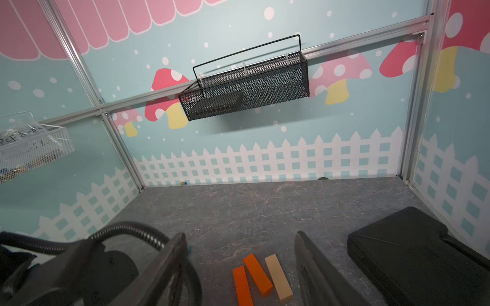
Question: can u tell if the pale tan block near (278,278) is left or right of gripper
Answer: right

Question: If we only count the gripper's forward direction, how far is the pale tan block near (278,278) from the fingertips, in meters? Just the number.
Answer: 0.164

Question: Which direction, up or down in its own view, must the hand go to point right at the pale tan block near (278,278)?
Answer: down

